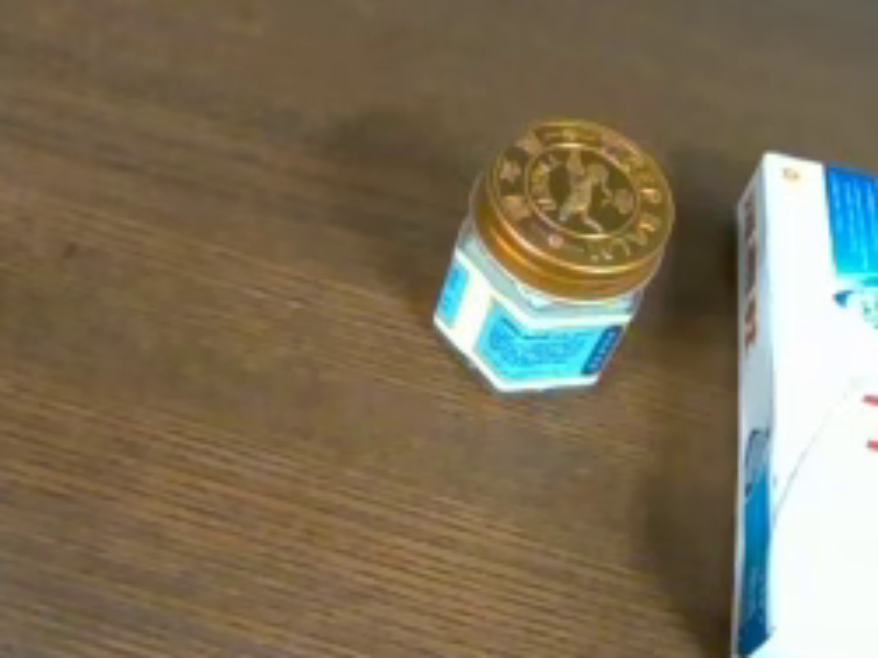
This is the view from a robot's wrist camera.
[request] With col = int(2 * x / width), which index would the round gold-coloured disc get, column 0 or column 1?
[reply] column 1
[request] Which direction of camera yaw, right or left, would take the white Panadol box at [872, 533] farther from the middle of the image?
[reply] left
